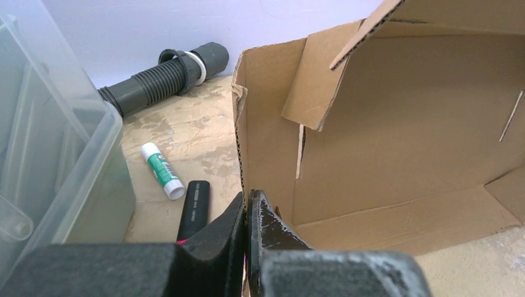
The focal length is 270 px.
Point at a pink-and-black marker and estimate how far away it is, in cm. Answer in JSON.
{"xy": [194, 219], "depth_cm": 26.3}
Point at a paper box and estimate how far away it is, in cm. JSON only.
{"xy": [379, 111], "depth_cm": 20.9}
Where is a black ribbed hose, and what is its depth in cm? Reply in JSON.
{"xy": [163, 81], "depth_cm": 38.8}
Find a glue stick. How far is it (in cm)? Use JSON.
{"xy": [168, 179], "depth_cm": 28.9}
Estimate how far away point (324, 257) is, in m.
0.03
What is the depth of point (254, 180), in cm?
20.1
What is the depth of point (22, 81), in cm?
13.2
